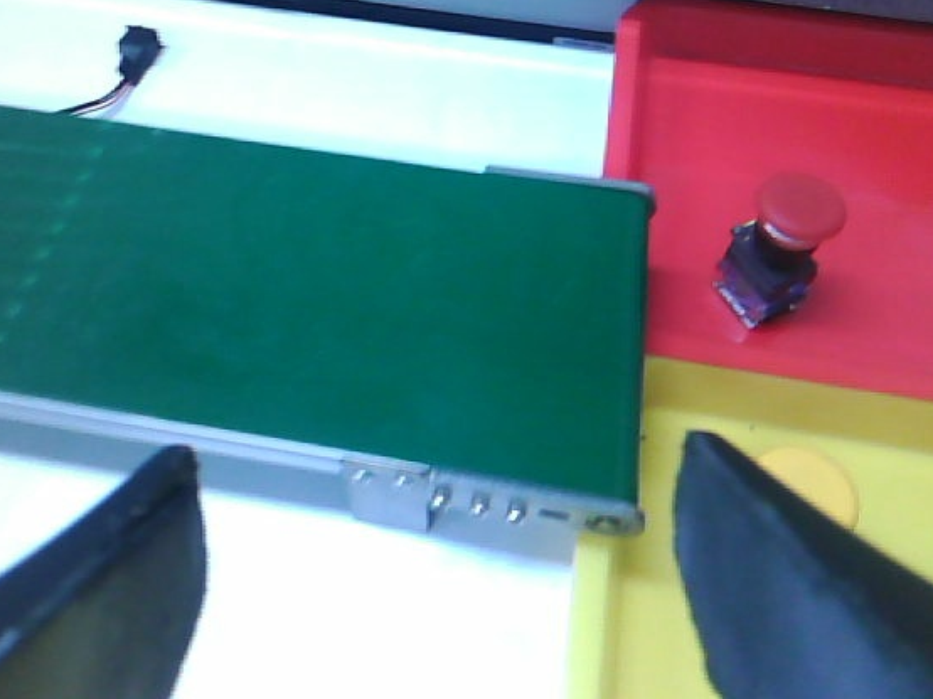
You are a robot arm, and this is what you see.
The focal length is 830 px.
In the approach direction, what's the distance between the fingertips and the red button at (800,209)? 253 mm from the fingertips.
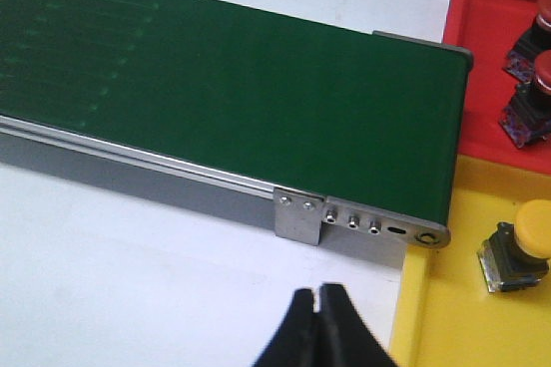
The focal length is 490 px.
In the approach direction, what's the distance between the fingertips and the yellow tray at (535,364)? 168 mm from the fingertips.
